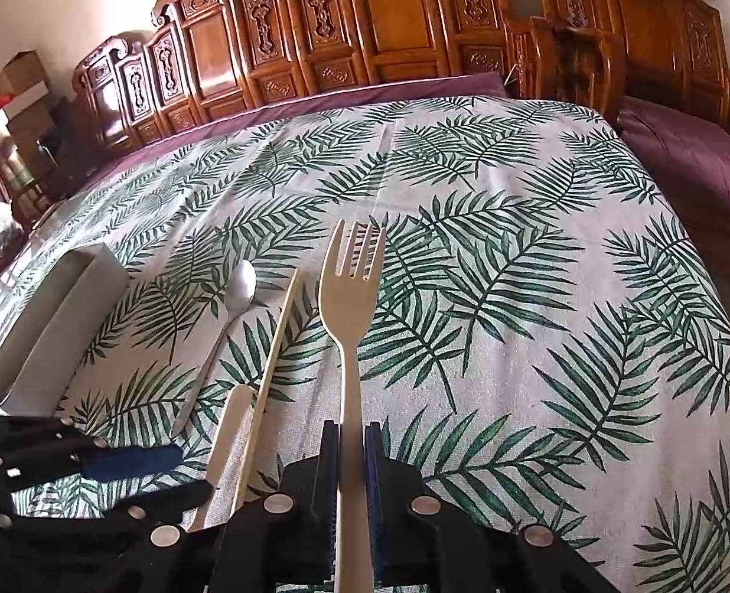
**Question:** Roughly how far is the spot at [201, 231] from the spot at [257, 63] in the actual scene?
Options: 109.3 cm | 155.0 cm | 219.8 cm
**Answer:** 109.3 cm

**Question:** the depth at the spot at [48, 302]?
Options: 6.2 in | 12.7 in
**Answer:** 12.7 in

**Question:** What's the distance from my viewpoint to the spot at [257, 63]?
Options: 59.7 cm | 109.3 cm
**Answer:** 109.3 cm

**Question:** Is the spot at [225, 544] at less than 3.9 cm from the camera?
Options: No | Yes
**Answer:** No

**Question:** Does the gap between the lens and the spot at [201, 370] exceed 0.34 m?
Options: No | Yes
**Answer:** No

